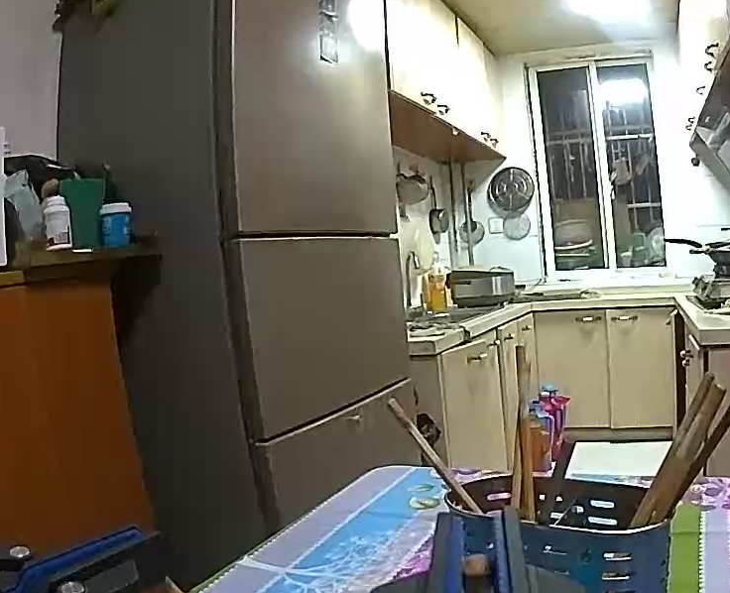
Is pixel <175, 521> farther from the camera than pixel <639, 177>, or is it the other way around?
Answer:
Pixel <639, 177>.
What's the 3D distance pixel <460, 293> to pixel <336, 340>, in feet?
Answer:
Approximately 6.7 feet.
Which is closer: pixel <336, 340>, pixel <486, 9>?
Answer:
Pixel <336, 340>.
